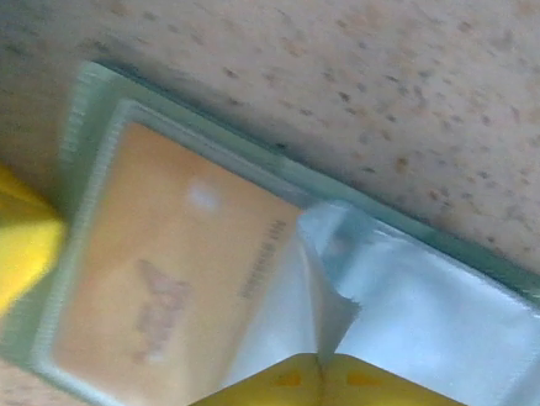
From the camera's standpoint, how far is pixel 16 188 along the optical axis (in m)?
0.14

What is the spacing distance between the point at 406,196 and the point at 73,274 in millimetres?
104

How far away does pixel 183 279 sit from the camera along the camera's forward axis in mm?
148

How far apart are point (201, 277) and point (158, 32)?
0.229 feet

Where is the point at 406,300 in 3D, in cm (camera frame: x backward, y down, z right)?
(-13.5, 2.8, 3.9)

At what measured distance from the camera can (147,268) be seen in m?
0.15

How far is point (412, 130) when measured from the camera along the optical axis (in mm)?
124

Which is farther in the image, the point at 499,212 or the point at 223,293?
the point at 223,293

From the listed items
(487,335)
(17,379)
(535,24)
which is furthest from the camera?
(17,379)

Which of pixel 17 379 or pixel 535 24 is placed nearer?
pixel 535 24

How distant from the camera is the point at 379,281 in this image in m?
0.14

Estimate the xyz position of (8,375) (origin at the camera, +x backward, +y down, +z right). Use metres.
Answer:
(-0.171, 0.058, -0.088)

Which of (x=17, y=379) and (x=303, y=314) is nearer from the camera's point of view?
(x=303, y=314)

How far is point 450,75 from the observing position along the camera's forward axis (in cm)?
11.9

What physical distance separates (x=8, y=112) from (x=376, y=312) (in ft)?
0.40

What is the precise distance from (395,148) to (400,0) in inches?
1.46

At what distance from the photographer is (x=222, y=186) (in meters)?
0.14

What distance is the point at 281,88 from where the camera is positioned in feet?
0.42

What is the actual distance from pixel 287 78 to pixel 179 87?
3.0 cm

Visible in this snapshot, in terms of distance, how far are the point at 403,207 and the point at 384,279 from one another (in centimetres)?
2.1

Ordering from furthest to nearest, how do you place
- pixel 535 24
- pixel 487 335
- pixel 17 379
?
pixel 17 379
pixel 487 335
pixel 535 24

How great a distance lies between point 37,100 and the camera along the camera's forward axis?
14.2cm

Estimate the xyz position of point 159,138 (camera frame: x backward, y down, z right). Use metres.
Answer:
(-0.138, -0.018, -0.030)
